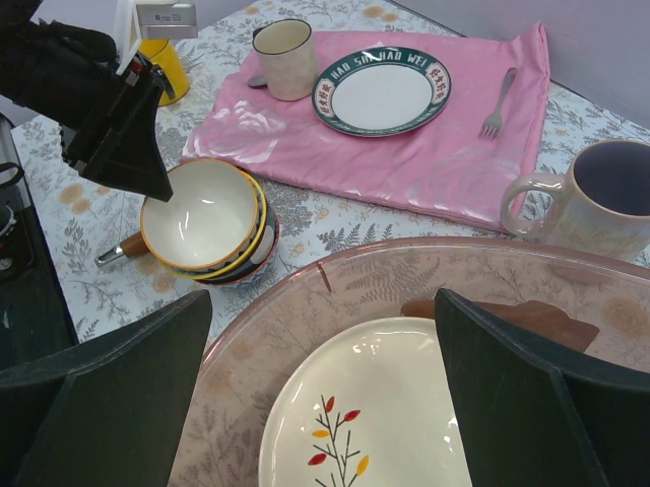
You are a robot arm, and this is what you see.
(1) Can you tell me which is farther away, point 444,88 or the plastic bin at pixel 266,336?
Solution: point 444,88
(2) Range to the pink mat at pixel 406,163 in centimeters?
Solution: around 50.1 cm
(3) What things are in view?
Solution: There are plates, bowls, mugs, a fork, a pink cloth and a clear pinkish tub on a floral surface, with black grippers in view.
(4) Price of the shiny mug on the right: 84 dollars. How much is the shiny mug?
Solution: 84 dollars
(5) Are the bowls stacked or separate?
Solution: Stacked
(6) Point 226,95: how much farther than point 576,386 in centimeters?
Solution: around 56.9 cm
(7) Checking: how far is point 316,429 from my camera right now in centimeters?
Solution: around 29.9 cm
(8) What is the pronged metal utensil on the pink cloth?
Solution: Fork
